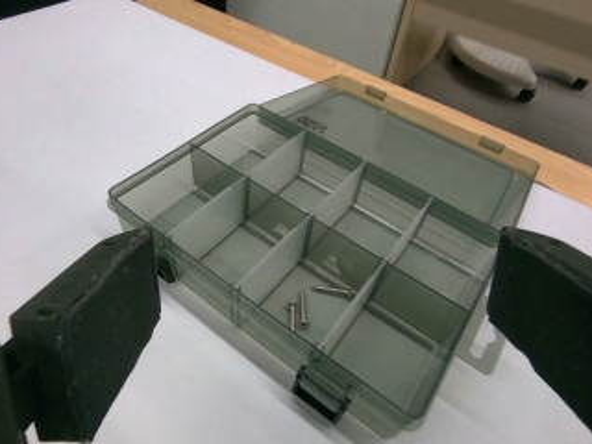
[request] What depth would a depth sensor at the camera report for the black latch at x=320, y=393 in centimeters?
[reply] 17.8
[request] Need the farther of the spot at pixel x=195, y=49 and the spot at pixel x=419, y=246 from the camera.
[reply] spot at pixel x=195, y=49
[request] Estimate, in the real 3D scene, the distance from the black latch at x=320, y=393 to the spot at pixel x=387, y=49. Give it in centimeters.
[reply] 129.9
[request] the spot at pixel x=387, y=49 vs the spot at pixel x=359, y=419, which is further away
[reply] spot at pixel x=387, y=49
